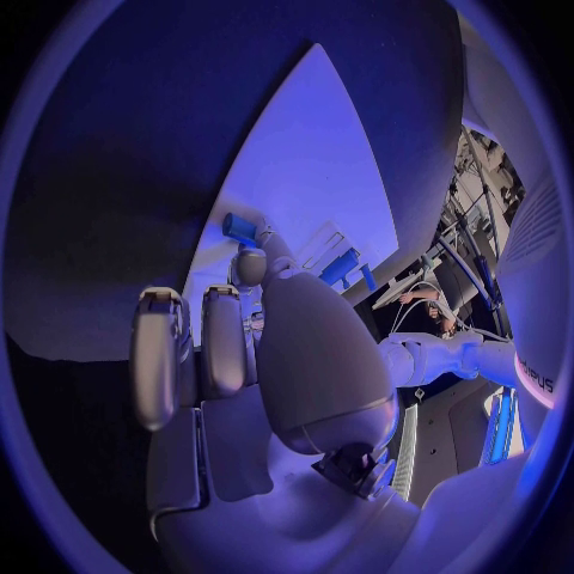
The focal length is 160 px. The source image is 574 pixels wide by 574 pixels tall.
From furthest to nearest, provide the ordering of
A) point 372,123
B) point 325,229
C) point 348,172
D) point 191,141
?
point 325,229 > point 348,172 > point 372,123 > point 191,141

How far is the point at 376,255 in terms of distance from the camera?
29.3 centimetres

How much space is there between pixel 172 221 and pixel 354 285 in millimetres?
418

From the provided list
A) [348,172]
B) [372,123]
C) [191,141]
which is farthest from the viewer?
[348,172]

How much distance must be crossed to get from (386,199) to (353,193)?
2.66 inches

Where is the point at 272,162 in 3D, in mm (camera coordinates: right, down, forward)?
(-7, -64, 91)

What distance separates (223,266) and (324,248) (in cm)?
10.9

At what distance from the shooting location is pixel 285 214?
131 mm

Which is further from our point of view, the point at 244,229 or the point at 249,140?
the point at 244,229

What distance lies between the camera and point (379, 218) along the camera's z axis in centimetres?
19.1

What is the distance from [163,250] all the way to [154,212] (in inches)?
1.23

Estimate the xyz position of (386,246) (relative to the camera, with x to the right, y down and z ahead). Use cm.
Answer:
(21.2, -6.5, 28.4)

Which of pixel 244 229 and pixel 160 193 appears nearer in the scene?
pixel 160 193

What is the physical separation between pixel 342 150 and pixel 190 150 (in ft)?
0.34

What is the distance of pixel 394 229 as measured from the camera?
0.24 metres

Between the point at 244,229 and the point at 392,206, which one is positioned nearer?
the point at 244,229

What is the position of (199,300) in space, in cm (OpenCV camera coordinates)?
(-10.0, 1.3, 17.8)

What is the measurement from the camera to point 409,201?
18.9cm

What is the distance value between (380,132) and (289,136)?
0.08 m

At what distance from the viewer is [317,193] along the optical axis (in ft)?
0.41

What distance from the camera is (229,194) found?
9.7cm

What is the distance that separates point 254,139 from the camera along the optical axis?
7.6 centimetres

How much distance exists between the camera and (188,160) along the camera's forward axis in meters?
0.07
